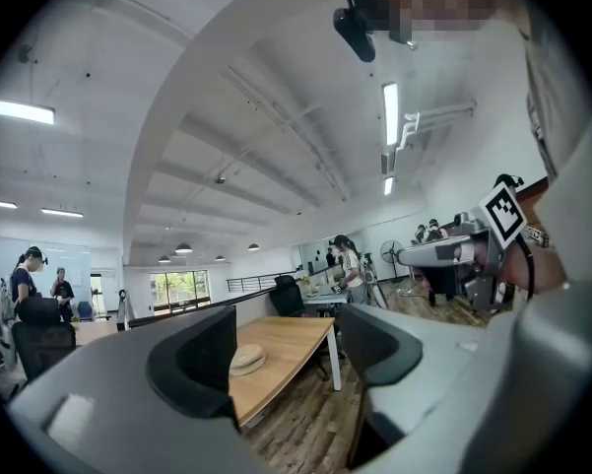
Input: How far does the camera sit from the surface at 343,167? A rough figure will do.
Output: 3.9m
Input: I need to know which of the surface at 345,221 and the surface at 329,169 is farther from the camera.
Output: the surface at 345,221
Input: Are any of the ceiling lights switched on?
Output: Yes, several of the ceiling lights are on.
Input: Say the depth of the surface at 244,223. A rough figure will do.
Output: 6.9m
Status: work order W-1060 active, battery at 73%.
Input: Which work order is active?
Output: W-1060
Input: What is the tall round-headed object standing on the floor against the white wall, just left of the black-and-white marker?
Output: A pedestal fan
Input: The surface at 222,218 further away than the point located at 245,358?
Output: yes
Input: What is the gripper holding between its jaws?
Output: Nothing
